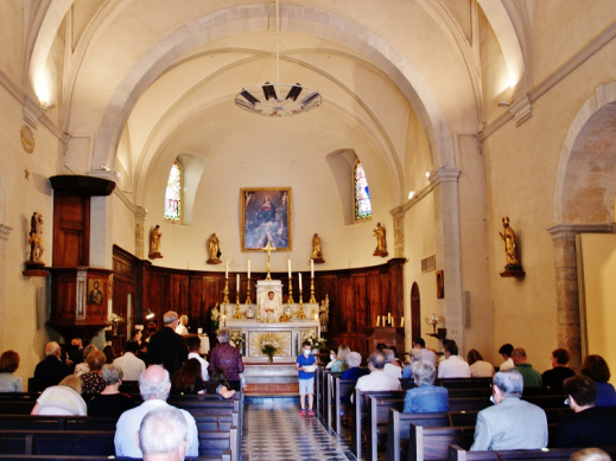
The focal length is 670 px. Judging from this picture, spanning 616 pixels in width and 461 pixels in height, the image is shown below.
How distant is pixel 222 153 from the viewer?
21477 mm

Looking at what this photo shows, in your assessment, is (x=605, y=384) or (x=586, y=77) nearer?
(x=605, y=384)

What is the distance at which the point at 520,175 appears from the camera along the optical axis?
37.8ft

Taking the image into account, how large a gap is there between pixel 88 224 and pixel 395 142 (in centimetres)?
866

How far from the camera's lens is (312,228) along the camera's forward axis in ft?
74.0

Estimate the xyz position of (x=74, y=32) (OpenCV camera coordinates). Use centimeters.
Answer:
(-440, -373, 1229)

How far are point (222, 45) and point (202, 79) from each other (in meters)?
1.32

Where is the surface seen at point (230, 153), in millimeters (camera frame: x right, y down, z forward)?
(-2510, -2507, 21591)

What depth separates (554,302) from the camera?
1030cm

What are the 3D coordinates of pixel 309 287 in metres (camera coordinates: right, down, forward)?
(0.03, 1.88, 22.11)

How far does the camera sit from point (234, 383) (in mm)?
8236

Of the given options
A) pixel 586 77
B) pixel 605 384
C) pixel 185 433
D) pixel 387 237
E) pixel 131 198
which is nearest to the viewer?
pixel 185 433

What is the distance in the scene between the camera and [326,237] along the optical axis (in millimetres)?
22330

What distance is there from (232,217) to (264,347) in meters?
7.20

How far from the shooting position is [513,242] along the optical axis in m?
11.5

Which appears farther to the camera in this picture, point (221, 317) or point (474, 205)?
point (221, 317)

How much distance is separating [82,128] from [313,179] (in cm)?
1075

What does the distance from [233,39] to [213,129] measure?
4.66m

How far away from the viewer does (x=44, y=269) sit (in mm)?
10543

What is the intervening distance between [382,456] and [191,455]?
372cm

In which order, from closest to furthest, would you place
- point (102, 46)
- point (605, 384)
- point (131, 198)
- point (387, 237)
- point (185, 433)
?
point (185, 433)
point (605, 384)
point (102, 46)
point (131, 198)
point (387, 237)

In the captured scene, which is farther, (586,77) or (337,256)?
(337,256)

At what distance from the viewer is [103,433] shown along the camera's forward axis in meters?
4.55
